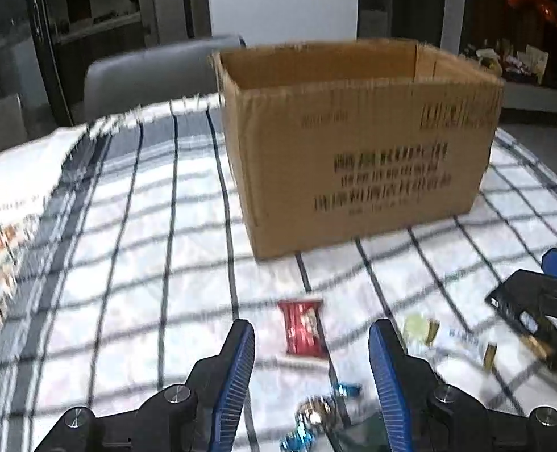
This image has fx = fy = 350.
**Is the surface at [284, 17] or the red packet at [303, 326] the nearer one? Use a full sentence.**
Of the surface at [284, 17] and the red packet at [303, 326], the lower depth value goes to the red packet at [303, 326].

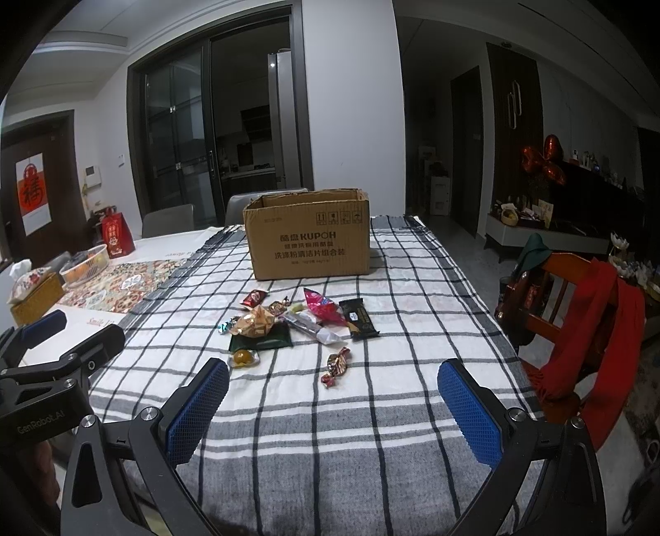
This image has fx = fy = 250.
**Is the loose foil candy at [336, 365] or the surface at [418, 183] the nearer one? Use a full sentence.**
Of the loose foil candy at [336, 365] and the surface at [418, 183], the lower depth value goes to the loose foil candy at [336, 365].

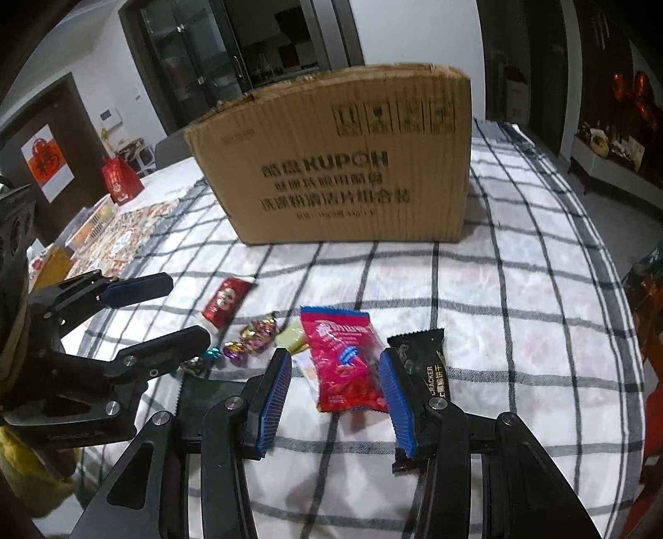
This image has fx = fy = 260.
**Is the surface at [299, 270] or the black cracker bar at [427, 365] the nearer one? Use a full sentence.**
Of the surface at [299, 270] and the black cracker bar at [427, 365], the lower depth value goes to the black cracker bar at [427, 365].

